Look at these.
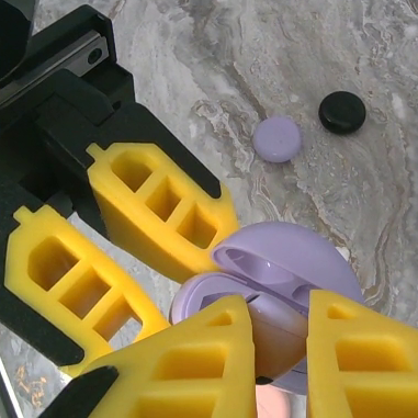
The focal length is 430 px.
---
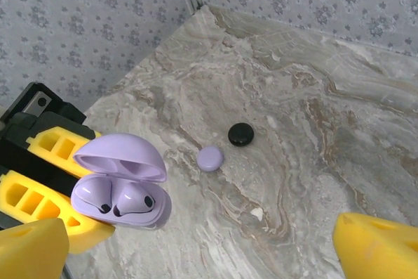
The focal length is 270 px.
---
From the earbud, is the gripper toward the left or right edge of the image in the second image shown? right
